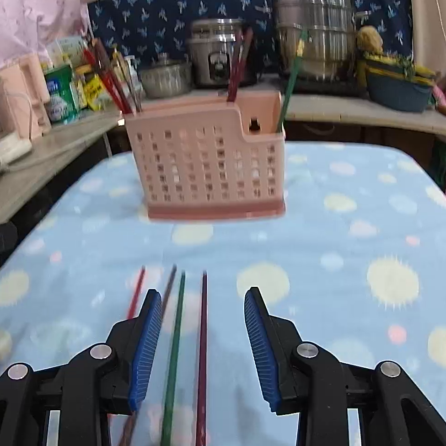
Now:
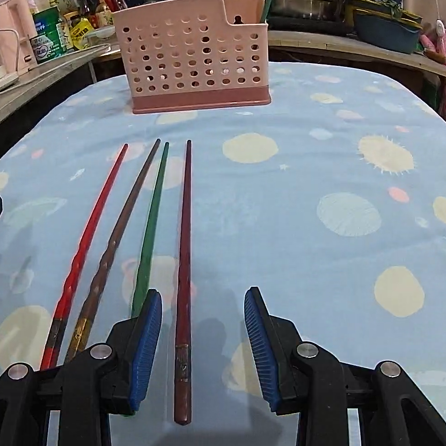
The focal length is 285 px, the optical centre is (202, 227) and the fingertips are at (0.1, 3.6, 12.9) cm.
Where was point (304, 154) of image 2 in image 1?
[315, 292]
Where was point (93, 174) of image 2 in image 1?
[114, 301]
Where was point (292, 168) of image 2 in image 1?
[301, 310]
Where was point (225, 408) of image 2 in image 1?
out of view
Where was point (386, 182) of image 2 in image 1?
[387, 320]
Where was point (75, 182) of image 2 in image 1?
[96, 309]
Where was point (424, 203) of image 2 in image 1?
[420, 339]
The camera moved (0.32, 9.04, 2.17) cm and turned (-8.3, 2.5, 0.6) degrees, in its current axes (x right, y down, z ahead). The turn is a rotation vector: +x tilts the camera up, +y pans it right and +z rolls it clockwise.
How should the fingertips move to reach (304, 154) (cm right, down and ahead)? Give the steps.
Same point in image 1: (315, 292)
Lens distortion: too large to triangulate
Depth ≈ 24.2 cm
Right of the camera ≈ 9.3 cm
Down from the camera ≈ -6.7 cm
Offset = (right, down, depth) - fingertips = (9.3, -6.7, 24.2) - (0.1, 3.6, 12.9) = (9.2, -10.3, 11.3) cm
Between the fingers? no
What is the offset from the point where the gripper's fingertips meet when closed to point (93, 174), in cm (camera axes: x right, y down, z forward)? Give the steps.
Same point in image 1: (114, 301)
Lens distortion: too large to triangulate
Depth ≈ 26.3 cm
Right of the camera ≈ -10.8 cm
Down from the camera ≈ -5.3 cm
Offset = (right, down, depth) - fingertips = (-10.8, -5.3, 26.3) - (0.1, 3.6, 12.9) = (-10.9, -8.9, 13.4) cm
Between the fingers? no
